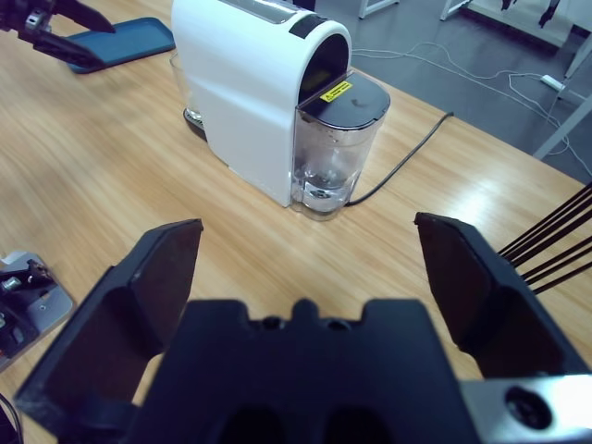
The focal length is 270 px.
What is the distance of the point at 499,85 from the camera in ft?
7.158

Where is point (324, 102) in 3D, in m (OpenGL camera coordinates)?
(0.021, 0.138, -0.284)

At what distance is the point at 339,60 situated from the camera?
307 mm

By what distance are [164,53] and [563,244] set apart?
0.864 m

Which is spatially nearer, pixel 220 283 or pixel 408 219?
pixel 220 283

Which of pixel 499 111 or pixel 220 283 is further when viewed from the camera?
pixel 499 111

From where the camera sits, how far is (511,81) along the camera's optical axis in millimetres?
2240

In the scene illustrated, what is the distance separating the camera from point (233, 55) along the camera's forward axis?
0.935 feet

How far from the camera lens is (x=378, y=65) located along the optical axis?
7.131 ft

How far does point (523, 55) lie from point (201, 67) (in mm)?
3493

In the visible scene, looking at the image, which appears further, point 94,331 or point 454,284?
point 454,284

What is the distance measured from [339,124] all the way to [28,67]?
73.2 centimetres

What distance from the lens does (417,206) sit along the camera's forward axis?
0.440 metres

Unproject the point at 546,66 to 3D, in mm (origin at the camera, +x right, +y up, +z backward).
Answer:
(2277, 1589, -2486)

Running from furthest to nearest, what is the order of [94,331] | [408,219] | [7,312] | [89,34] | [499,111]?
1. [499,111]
2. [89,34]
3. [408,219]
4. [7,312]
5. [94,331]

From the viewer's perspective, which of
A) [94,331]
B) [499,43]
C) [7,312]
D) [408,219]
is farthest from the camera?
[499,43]

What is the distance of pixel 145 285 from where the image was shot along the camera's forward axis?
76mm

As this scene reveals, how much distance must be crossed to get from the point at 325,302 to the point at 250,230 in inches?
5.68

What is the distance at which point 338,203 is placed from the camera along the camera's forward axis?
1.268ft

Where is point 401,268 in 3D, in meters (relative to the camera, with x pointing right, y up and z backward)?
(0.136, -0.046, -0.379)

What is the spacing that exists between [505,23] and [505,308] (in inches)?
166.34

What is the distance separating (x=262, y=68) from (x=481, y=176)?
16.64 inches

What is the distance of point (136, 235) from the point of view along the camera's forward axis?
1.216ft
